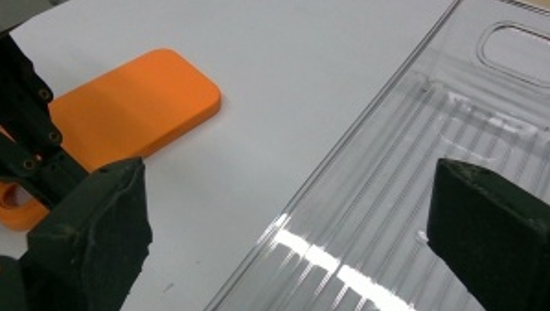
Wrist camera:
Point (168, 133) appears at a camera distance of 24.5 cm.
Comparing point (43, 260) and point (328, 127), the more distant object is point (328, 127).
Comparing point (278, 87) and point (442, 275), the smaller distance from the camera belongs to point (442, 275).
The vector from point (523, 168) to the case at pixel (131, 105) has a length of 25.0 cm.
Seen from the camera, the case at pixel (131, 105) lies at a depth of 25.5 cm.
